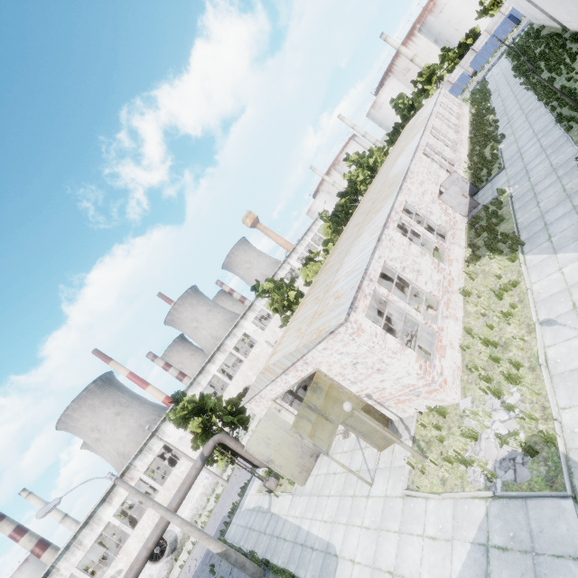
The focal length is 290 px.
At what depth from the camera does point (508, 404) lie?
8.06 m

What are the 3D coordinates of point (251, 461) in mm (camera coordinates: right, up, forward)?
(-2527, -11599, 19484)

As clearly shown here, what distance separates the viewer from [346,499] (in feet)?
39.7

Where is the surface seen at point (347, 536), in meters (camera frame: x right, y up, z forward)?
(2.17, -9.21, 10.74)

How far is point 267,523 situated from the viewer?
55.5ft

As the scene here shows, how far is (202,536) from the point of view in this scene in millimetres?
13922

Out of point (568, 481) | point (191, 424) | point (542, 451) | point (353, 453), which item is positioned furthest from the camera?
point (191, 424)

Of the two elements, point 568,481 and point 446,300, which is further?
point 446,300

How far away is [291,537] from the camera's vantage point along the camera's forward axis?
13.9 m

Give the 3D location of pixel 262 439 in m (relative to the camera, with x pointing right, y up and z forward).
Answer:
(-1.47, -8.30, 15.95)

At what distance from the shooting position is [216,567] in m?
19.6

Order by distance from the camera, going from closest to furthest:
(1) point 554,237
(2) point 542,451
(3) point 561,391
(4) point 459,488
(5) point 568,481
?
1. (5) point 568,481
2. (2) point 542,451
3. (3) point 561,391
4. (4) point 459,488
5. (1) point 554,237

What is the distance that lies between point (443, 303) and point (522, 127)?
16.6 m

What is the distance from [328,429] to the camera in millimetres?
11492

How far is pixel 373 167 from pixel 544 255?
4845 centimetres

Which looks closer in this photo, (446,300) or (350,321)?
(350,321)

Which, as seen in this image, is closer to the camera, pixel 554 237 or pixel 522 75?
pixel 554 237

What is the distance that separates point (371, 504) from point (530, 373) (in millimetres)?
7157

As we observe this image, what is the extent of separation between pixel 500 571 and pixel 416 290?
46.5 feet

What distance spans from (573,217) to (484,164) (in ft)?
42.7

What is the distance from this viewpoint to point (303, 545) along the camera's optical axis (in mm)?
12734

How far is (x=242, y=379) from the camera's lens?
41.8m

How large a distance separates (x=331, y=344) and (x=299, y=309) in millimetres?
5856
